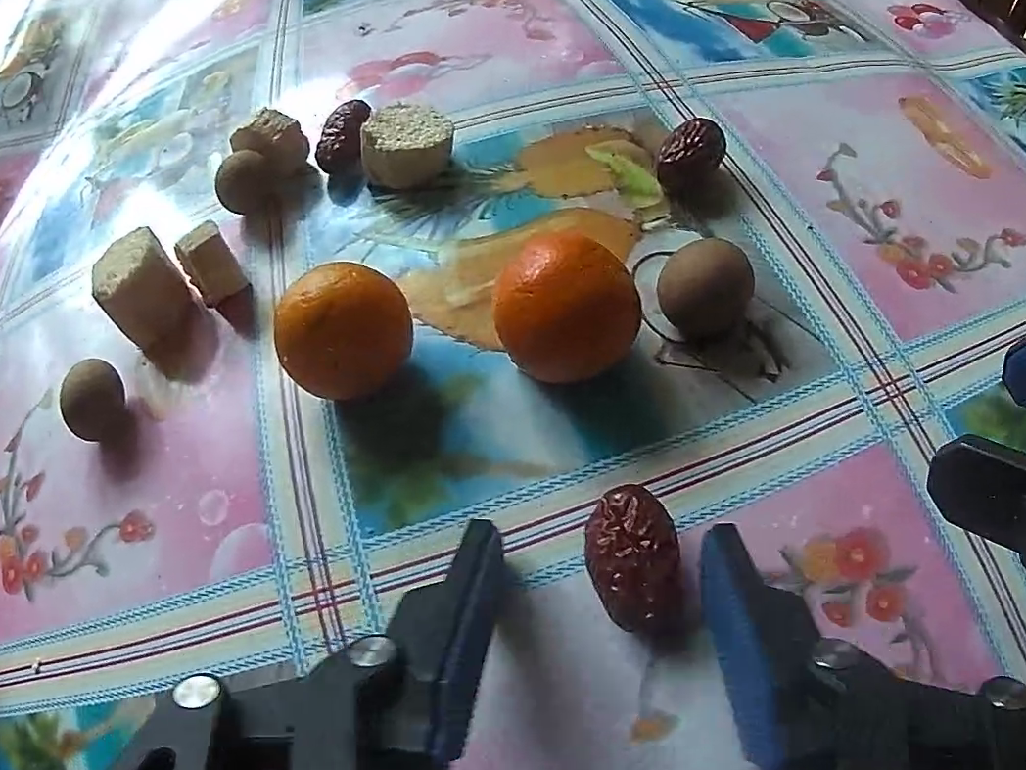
Before I do anything, I need to know how wide the wrinkled dark-red dried date is. [mm]
19

Camera-to-wrinkled dark-red dried date range (mm)?
115

